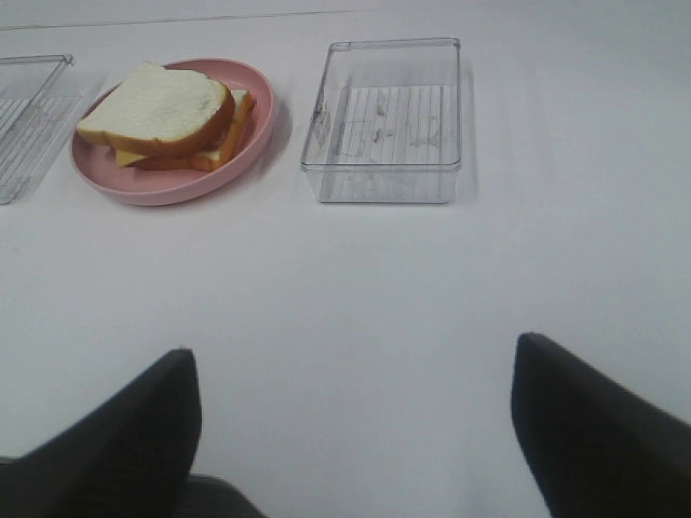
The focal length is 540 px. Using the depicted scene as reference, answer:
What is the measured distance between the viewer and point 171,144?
48.1 cm

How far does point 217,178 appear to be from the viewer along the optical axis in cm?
48.6

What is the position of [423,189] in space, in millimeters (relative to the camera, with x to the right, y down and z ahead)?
(66, -43, 453)

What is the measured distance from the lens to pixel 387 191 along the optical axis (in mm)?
459

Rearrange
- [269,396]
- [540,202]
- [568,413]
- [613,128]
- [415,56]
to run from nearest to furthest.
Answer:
[568,413], [269,396], [540,202], [613,128], [415,56]

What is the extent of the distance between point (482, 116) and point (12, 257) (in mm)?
451

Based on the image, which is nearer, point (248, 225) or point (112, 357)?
point (112, 357)

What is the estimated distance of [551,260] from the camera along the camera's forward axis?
0.412 m

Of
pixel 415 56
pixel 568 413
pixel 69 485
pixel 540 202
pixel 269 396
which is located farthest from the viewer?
pixel 415 56

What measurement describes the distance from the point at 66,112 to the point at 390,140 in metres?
0.368

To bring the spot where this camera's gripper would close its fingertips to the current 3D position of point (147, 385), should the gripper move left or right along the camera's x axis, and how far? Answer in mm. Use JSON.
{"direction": "left", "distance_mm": 40}

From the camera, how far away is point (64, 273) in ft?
1.508

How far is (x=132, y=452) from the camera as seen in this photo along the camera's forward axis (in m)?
0.084

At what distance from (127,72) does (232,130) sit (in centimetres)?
21.4

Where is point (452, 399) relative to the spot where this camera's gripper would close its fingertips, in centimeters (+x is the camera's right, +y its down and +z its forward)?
(6.4, 6.4, 23.3)

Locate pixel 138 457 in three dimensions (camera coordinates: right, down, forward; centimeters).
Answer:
(-3.3, 3.5, 8.7)

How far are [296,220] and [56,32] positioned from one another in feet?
1.652

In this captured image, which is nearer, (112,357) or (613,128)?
(112,357)

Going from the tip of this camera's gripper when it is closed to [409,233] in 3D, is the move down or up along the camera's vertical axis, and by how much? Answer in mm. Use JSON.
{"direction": "up", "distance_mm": 44}

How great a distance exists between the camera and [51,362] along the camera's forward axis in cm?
40.5

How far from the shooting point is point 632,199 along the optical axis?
17.41 inches

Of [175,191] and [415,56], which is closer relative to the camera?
[175,191]

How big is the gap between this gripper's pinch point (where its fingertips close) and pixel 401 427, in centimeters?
24.0

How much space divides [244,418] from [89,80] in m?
0.482

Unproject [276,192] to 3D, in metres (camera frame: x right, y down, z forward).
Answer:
(-0.063, -0.044, 0.495)

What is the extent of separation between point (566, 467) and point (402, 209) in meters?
0.372

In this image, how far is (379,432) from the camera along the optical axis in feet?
1.119
